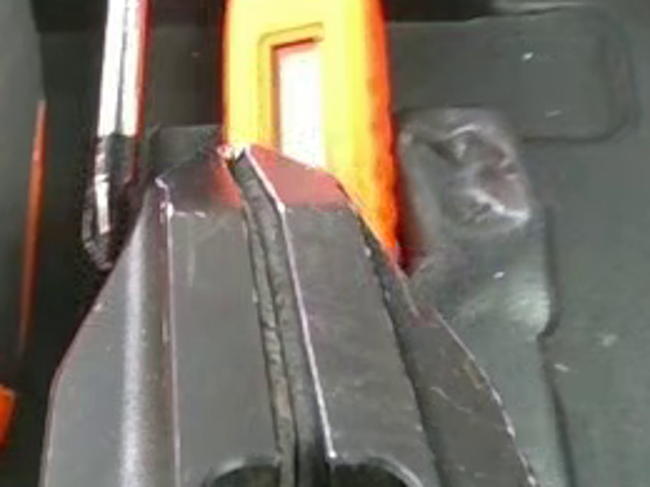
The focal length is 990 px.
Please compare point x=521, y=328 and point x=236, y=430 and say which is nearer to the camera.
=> Point x=236, y=430 is nearer the lens.
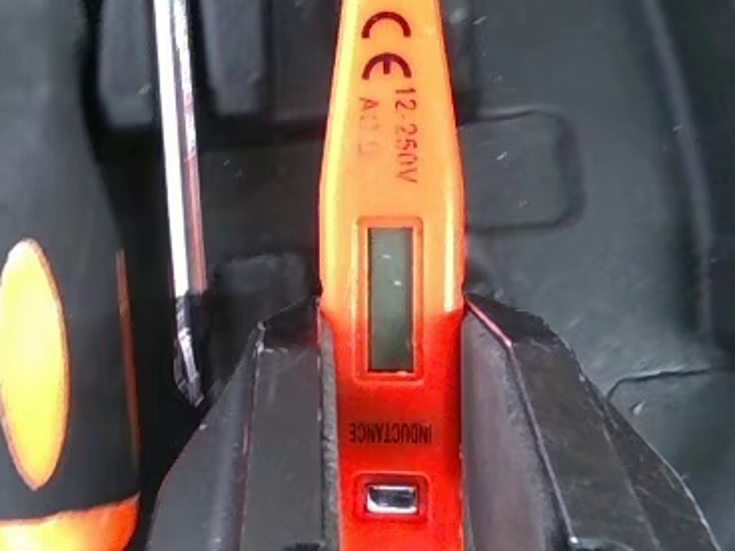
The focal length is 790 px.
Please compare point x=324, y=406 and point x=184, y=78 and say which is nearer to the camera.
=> Point x=324, y=406 is nearer the lens.
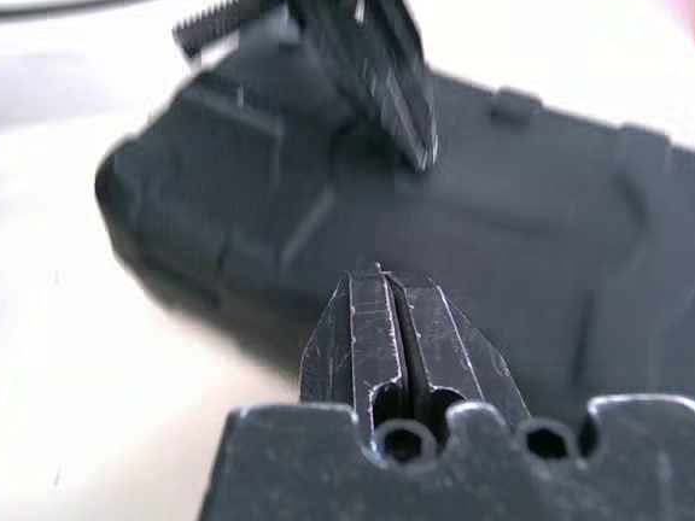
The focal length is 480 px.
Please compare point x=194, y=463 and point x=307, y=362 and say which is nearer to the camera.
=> Point x=307, y=362 is nearer the lens.
